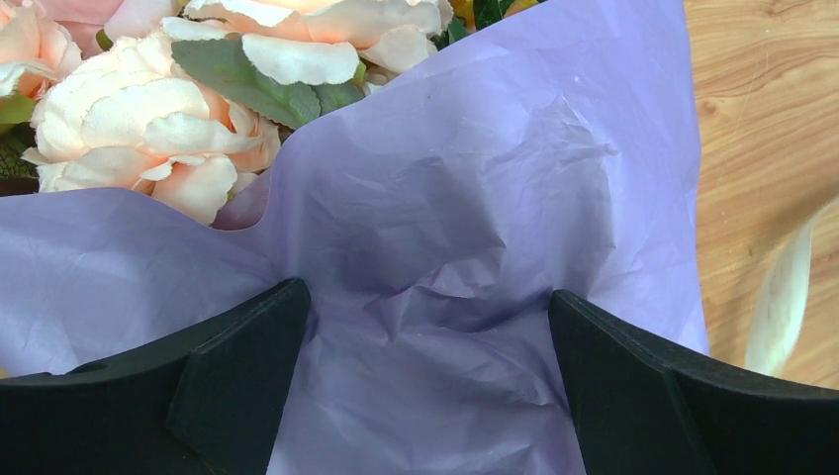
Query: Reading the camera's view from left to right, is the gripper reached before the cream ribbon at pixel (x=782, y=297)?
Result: yes
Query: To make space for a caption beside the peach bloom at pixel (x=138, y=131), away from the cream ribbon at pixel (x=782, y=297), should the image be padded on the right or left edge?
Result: left
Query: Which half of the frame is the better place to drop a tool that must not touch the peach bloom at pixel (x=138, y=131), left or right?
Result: right
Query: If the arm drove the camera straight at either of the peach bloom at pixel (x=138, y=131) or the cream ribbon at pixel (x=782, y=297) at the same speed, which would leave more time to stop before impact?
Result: the cream ribbon
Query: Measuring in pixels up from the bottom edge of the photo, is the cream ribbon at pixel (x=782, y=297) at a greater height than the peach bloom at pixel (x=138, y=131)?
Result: no
